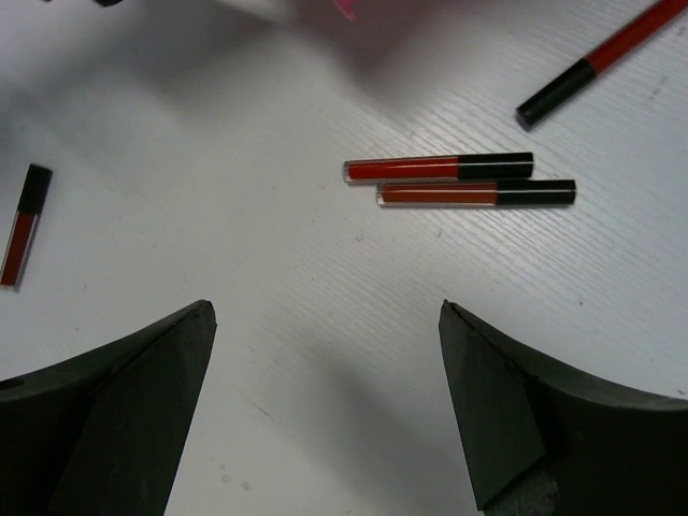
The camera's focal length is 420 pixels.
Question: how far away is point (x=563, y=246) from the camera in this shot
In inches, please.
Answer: 8.7 in.

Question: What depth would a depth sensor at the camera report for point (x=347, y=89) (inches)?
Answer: 10.2 in.

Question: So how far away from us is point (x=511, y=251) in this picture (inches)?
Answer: 9.1 in.

